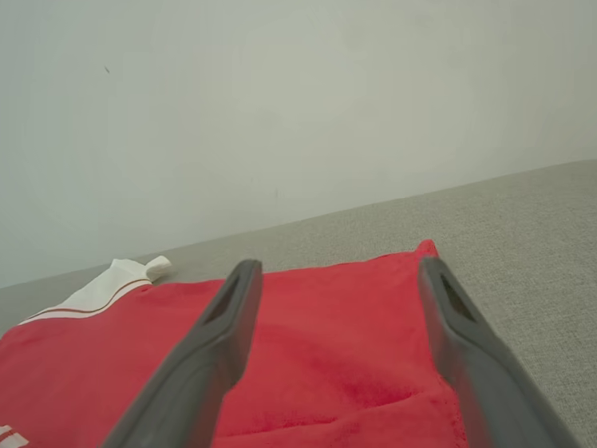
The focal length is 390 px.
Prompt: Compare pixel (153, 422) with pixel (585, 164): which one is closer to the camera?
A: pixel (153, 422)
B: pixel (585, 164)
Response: A

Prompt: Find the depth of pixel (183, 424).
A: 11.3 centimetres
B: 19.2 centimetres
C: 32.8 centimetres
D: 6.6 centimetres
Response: D

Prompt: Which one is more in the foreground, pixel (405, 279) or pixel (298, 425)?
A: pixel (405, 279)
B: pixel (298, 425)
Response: B

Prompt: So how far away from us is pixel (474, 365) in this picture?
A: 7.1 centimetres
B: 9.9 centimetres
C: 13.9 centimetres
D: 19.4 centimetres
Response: A

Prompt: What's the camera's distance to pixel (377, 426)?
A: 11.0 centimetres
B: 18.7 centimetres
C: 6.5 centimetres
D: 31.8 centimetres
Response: B

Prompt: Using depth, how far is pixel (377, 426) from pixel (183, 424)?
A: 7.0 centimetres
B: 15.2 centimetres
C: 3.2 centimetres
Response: B

